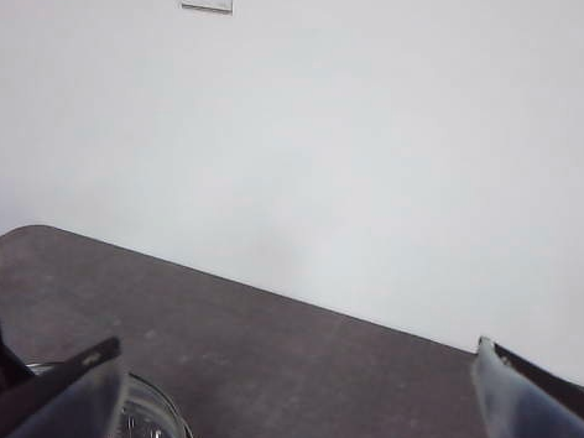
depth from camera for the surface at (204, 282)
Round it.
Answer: 1.00m
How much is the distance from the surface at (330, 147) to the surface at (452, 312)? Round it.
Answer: 0.32m
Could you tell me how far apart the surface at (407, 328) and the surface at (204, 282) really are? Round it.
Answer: 0.36m
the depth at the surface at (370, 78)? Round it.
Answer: 0.76m
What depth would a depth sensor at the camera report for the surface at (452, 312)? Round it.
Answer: 0.87m
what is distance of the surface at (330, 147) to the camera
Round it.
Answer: 0.83m
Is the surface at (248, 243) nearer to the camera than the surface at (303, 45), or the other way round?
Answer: The surface at (303, 45)
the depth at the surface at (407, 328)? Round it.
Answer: 0.92m
